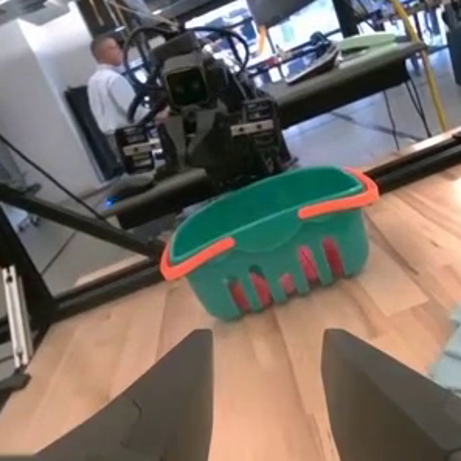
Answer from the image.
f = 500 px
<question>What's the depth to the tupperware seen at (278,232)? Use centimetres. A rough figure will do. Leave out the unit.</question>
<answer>49</answer>
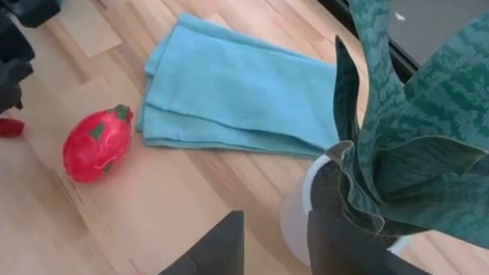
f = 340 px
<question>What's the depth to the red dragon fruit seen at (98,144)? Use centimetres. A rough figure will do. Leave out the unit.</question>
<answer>28</answer>
